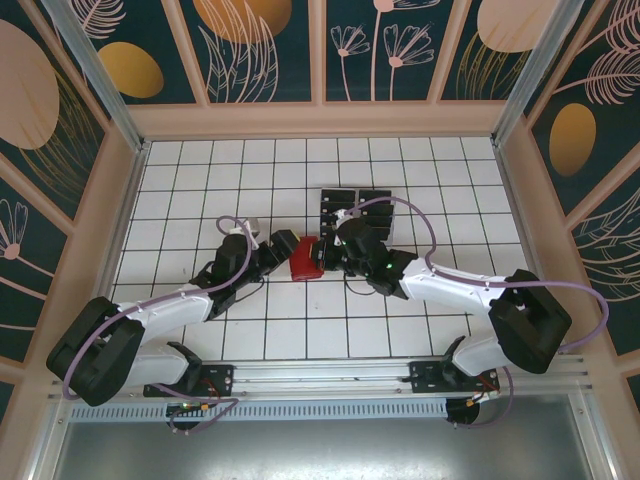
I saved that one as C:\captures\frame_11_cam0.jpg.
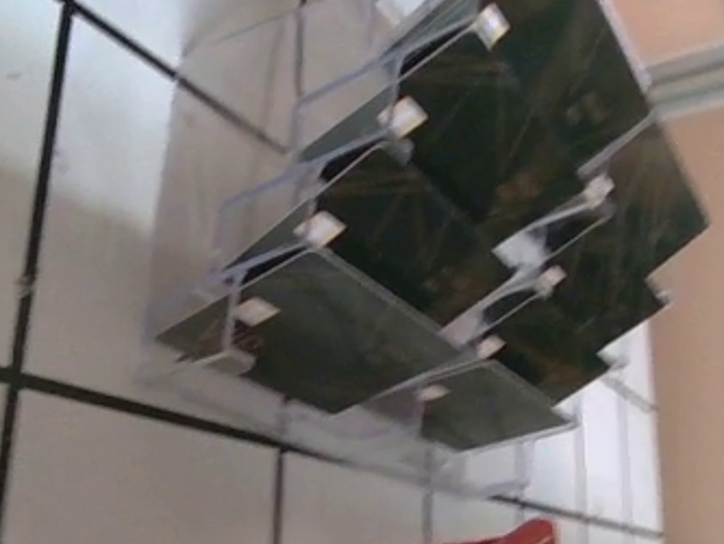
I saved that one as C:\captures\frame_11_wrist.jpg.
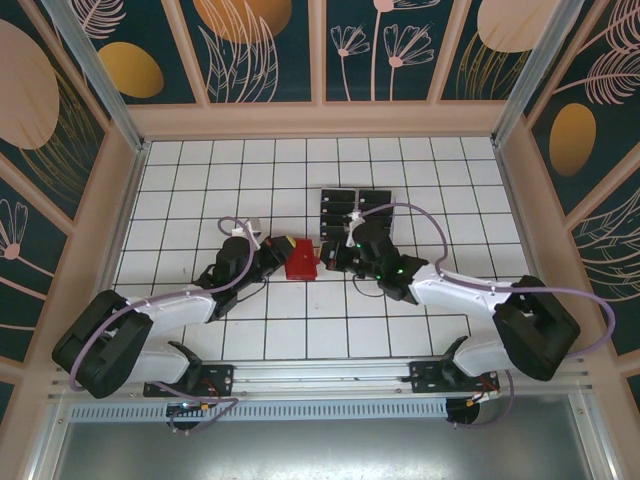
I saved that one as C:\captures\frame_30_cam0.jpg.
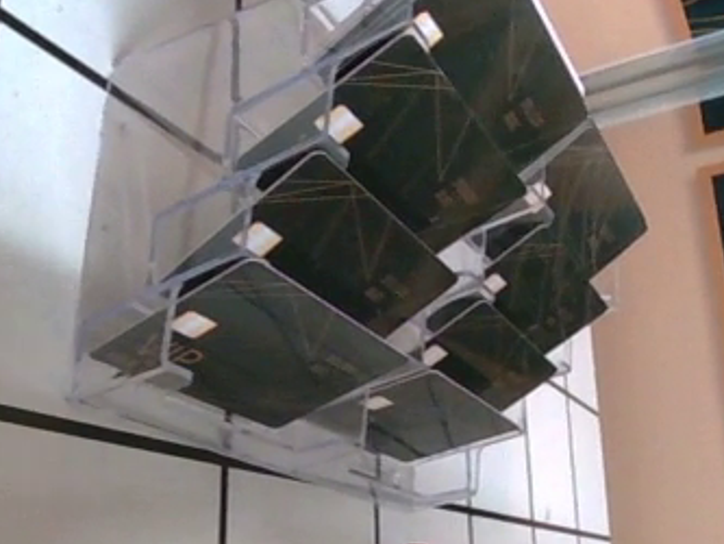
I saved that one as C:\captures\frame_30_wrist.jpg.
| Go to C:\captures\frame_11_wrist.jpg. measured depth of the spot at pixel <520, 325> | 30 centimeters |
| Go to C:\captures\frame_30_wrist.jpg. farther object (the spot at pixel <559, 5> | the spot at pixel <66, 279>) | the spot at pixel <559, 5> |
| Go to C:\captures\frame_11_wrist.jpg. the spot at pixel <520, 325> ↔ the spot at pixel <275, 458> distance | 10 centimeters |
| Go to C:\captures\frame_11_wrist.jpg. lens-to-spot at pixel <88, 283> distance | 22 centimeters |
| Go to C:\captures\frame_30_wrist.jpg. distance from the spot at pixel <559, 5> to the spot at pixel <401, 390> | 56 centimeters |
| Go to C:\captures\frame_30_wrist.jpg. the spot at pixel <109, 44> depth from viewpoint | 26 centimeters |
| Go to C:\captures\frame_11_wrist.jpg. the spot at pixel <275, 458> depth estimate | 27 centimeters |
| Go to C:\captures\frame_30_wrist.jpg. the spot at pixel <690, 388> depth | 73 centimeters |
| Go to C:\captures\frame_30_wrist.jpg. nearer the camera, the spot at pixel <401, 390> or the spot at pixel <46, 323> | the spot at pixel <46, 323> |
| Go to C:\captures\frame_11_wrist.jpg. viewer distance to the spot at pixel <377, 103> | 21 centimeters |
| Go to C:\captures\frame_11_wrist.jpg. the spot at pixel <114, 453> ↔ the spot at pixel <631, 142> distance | 19 centimeters |
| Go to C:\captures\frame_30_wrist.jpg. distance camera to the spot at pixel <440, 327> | 29 centimeters |
